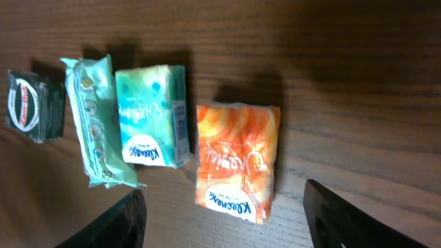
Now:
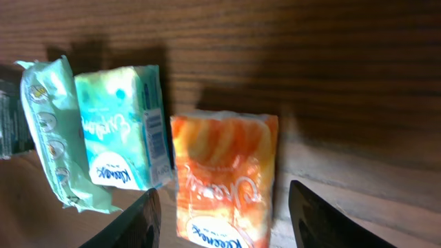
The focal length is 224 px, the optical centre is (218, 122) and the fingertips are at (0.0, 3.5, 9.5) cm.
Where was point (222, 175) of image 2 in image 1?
[237, 149]
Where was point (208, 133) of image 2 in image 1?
[227, 118]
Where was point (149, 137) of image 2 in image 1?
[176, 122]
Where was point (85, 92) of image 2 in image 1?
[124, 85]
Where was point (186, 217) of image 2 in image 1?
[205, 185]
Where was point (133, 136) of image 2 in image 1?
[164, 120]
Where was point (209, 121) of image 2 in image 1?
[228, 109]
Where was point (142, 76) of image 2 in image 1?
[173, 73]
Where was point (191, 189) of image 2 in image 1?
[211, 161]
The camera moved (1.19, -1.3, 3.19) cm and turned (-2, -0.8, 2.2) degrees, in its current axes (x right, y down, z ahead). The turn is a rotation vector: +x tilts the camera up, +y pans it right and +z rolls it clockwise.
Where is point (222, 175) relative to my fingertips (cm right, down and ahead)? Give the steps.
Match in image 1: (237, 149)
Lens distortion: small
Corrected for the turn = (237, 149) rotated by (2, 0.8, -2.2) degrees = (241, 140)
Disparity in y = 140 - 175 = -35 px
Pixels from centre = 140 - 122 = 18 px
Depth = (focal length * move down - pixels from centre * move ahead) / disparity = (224 * (-1.3) - 18 * 3.19) / (-35) = (-291.2 - 57.42) / (-35) = -348.62 / (-35) = 10.0 cm
Right of the camera = (x - centre x) * depth / focal length = (222 - 218) * 10.0 / 224 = 0.2 cm
Down from the camera = (y - centre y) * depth / focal length = (175 - 122) * 10.0 / 224 = 2.4 cm
From the fingertips = (right, down, depth) - fingertips = (0.2, 2.4, 10.0) - (0.0, 3.5, 9.5) = (0.2, -1.1, 0.5) cm
Between the fingers? maybe
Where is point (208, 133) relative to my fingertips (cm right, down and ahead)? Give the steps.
Match in image 1: (227, 118)
Lens distortion: small
Corrected for the turn = (227, 118) rotated by (2, 0.8, -2.2) degrees = (230, 110)
Disparity in y = 110 - 133 = -23 px
Pixels from centre = 110 - 122 = -12 px
Depth = (focal length * move down - pixels from centre * move ahead) / disparity = (224 * (-1.3) - (-12) * 3.19) / (-23) = (-291.2 - (-38.28)) / (-23) = -252.92 / (-23) = 11.0 cm
Right of the camera = (x - centre x) * depth / focal length = (208 - 218) * 11.0 / 224 = -0.5 cm
Down from the camera = (y - centre y) * depth / focal length = (133 - 122) * 11.0 / 224 = 0.5 cm
From the fingertips = (right, down, depth) - fingertips = (-0.5, 0.5, 11.0) - (0.0, 3.5, 9.5) = (-0.5, -3.0, 1.5) cm
Between the fingers? no
